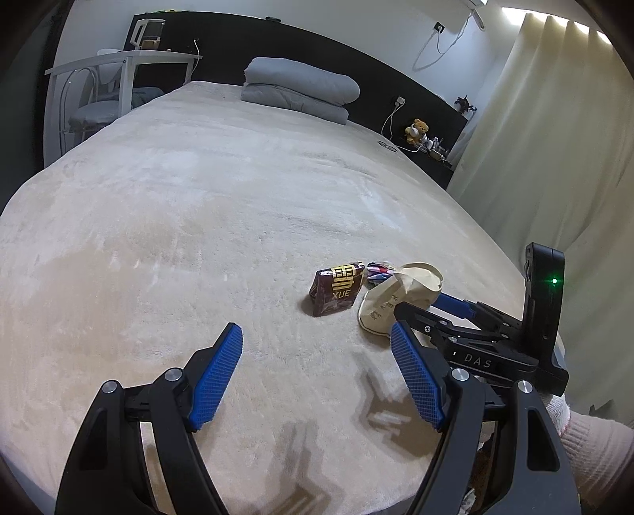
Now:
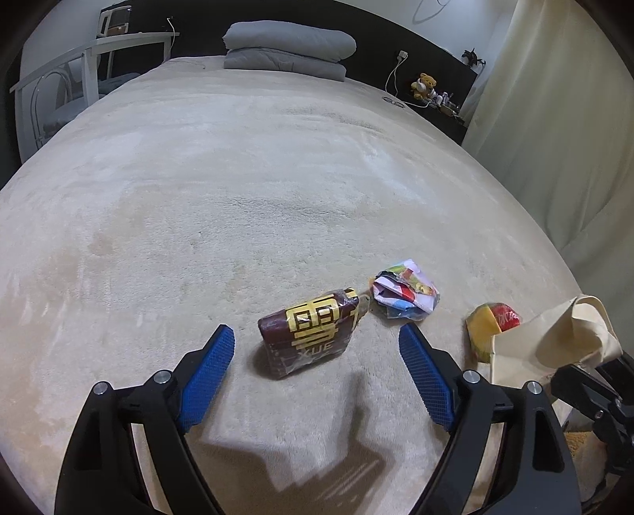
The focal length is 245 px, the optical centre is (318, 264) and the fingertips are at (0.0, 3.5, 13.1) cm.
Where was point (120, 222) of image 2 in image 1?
[206, 215]
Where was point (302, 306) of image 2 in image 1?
[338, 266]
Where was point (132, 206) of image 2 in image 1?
[214, 207]
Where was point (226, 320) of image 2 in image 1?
[284, 282]
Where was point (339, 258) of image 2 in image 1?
[346, 259]
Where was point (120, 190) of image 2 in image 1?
[200, 195]
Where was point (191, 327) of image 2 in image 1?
[263, 283]
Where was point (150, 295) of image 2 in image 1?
[232, 263]
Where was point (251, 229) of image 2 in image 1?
[294, 234]
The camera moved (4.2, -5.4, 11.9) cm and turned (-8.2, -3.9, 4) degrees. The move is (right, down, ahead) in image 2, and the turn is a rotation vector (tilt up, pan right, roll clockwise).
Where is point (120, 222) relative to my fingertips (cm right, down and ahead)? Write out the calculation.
Match in image 1: (206, 215)
Lens distortion: too large to triangulate
Depth ≈ 15.7 cm
Right of the camera ≈ -17.0 cm
Down from the camera ≈ -3.6 cm
Offset = (right, down, depth) − fingertips = (-17.0, -3.6, 15.7) − (0.0, 3.5, 13.1) = (-17.0, -7.1, 2.6) cm
If I closed now, would that point be between the fingertips? no
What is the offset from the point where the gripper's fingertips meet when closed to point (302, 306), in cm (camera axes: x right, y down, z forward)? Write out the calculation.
Match in image 1: (338, 266)
Lens distortion: small
Corrected for the turn = (338, 266) rotated by (8.2, 3.9, -4) degrees = (354, 229)
Disparity in y = 229 − 306 = -77 px
Pixels from centre = 229 − 264 = -35 px
Depth = (focal length × move down − pixels from centre × move ahead) ÷ disparity = (245 × (-5.4) − (-35) × 11.9) ÷ (-77) = (-1323 − (-416.5)) ÷ (-77) = -906.5 ÷ (-77) = 11.8 cm
Right of the camera = (x − centre x) × depth ÷ focal length = (302 − 318) × 11.8 ÷ 245 = -0.8 cm
Down from the camera = (y − centre y) × depth ÷ focal length = (306 − 264) × 11.8 ÷ 245 = 2.0 cm
Offset = (right, down, depth) − fingertips = (-0.8, 2.0, 11.8) − (0.0, 3.5, 13.1) = (-0.8, -1.5, -1.3) cm
If I closed now, would that point be between the fingertips? maybe
